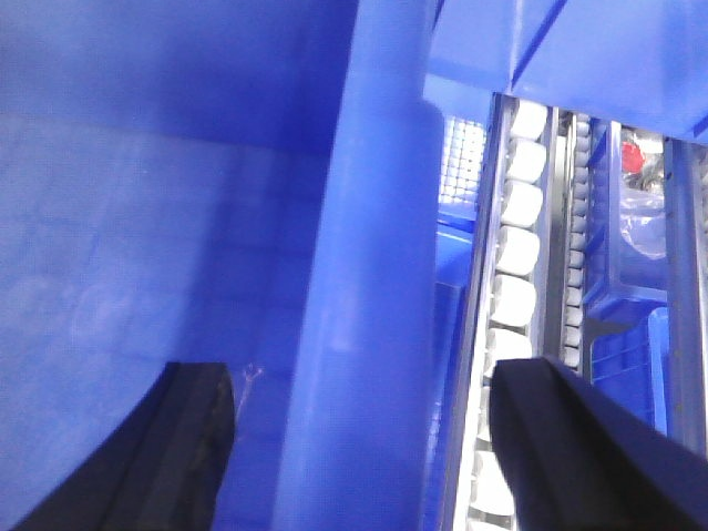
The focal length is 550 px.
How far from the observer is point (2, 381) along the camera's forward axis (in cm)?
20.9

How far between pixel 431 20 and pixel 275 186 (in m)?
0.160

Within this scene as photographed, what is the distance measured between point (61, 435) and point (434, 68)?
1.005 feet

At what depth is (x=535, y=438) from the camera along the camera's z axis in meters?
0.090

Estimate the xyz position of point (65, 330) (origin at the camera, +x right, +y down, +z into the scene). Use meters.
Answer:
(-0.139, 0.032, 0.270)

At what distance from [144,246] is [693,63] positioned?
1.122 ft

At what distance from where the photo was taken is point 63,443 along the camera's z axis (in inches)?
9.97

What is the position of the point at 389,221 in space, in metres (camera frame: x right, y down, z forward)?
(0.009, -0.011, 0.135)

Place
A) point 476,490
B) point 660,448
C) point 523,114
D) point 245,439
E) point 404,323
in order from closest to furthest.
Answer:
point 660,448 → point 404,323 → point 245,439 → point 476,490 → point 523,114

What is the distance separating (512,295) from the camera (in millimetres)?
343

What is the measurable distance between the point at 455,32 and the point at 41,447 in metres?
0.319

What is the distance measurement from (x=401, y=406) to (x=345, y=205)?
5.0 centimetres

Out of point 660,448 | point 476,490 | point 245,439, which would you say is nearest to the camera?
point 660,448

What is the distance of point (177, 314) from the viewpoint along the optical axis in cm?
27.7

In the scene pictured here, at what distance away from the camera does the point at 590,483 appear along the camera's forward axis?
0.080 metres

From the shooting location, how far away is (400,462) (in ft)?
0.388

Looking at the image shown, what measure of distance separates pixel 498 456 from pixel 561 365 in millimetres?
23

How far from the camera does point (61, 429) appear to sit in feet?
0.842

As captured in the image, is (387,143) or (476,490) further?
(476,490)

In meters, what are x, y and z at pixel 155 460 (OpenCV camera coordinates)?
(-0.029, 0.029, 0.083)

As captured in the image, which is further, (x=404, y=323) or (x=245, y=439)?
(x=245, y=439)

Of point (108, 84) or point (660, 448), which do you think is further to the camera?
point (108, 84)

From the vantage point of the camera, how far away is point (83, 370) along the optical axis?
26.5 cm
